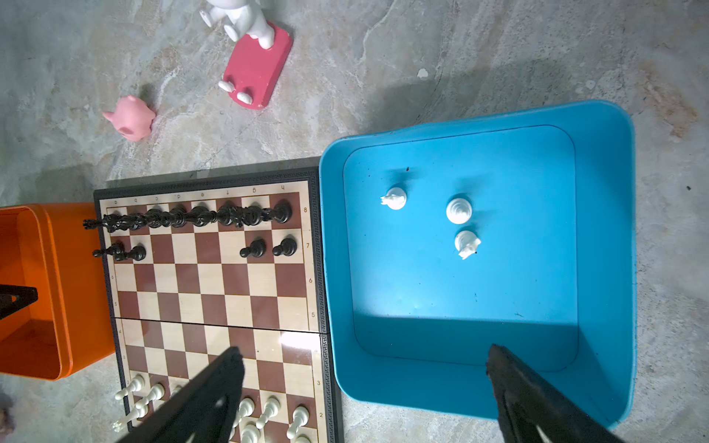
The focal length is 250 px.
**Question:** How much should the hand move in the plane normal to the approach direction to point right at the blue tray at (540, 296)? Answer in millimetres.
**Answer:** 141 mm right / 53 mm down

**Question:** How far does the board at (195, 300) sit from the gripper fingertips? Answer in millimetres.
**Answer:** 252 mm

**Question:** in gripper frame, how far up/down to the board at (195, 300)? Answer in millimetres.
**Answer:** 107 mm down

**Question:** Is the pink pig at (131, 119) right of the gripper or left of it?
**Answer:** left

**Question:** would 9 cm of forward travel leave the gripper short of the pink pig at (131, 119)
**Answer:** yes

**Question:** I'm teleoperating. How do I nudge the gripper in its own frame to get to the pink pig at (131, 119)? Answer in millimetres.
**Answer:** 241 mm left / 57 mm up / 218 mm forward

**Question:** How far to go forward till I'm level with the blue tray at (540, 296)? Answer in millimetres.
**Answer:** 88 mm

